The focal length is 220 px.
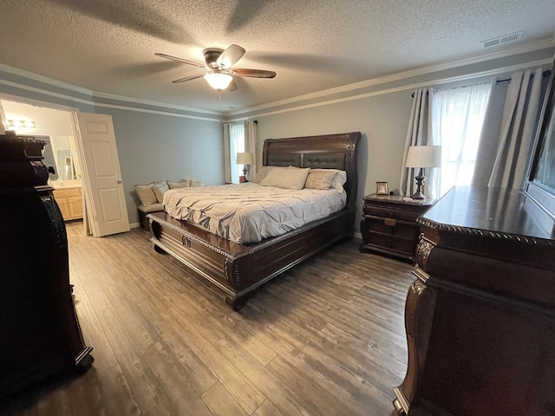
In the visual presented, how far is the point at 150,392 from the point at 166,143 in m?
4.72

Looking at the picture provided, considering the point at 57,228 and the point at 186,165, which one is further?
the point at 186,165

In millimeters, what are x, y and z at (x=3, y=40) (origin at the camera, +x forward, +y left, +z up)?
(2139, 2651, 1621)

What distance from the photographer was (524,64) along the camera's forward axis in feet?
7.69

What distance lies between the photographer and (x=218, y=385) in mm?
1387

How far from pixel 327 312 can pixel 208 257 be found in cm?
131

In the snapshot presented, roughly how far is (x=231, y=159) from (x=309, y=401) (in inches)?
214

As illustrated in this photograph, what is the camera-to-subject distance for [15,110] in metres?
4.46

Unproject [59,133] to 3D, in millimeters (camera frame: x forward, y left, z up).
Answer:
(5051, 4974, 1691)

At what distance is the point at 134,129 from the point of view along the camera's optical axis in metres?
4.46

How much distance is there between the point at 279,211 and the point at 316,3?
70.3 inches

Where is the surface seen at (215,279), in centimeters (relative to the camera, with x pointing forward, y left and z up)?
(230, 64, -74)

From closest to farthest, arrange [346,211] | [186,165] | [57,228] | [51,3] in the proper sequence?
[57,228]
[51,3]
[346,211]
[186,165]

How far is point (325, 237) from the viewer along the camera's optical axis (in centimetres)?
327

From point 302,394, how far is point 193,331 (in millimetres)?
987

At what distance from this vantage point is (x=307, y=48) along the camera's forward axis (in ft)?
7.78

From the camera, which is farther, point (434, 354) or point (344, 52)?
point (344, 52)

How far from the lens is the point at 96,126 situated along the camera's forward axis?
12.7 feet

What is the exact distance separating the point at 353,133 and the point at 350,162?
464 mm

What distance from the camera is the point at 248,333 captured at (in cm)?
182

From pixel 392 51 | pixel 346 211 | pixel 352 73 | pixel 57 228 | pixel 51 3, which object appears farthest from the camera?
pixel 346 211

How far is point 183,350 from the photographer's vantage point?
1.64 meters

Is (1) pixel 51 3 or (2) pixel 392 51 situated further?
(2) pixel 392 51
